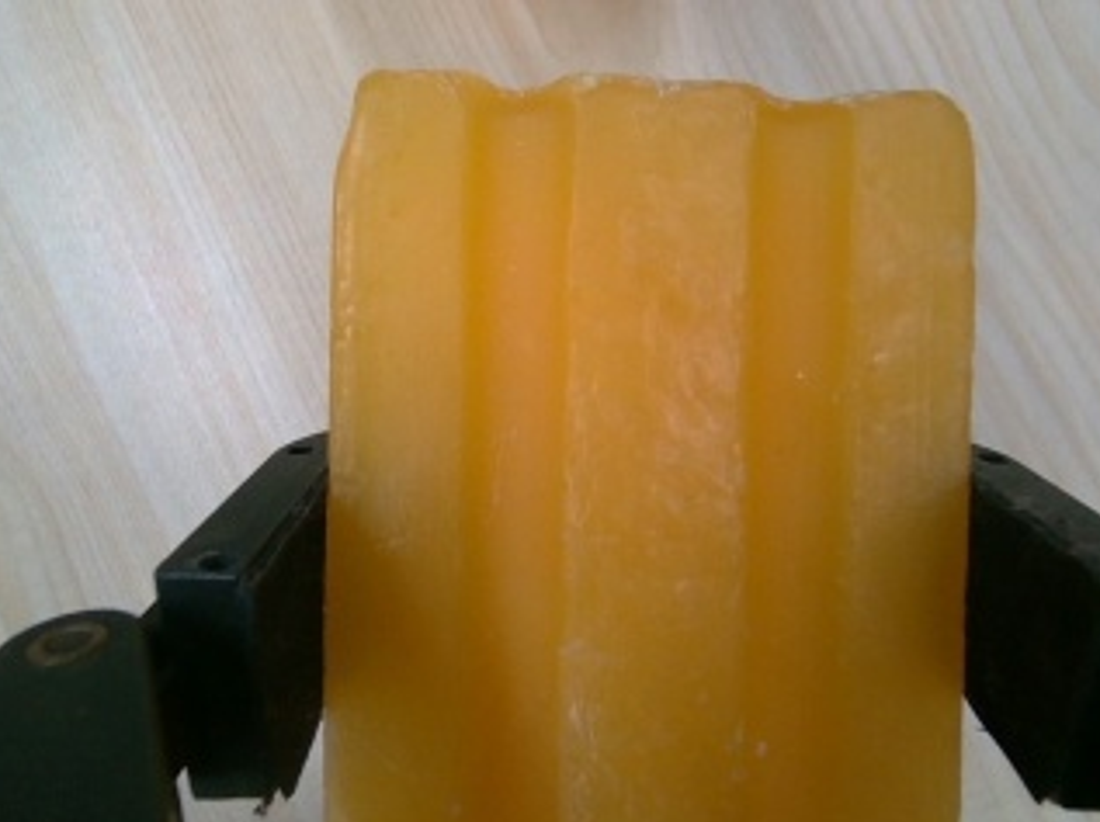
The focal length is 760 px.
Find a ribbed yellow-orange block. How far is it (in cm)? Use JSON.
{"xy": [647, 428], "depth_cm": 7.5}
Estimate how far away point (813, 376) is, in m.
0.075
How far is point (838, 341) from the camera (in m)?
0.075
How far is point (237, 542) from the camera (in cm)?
6.8
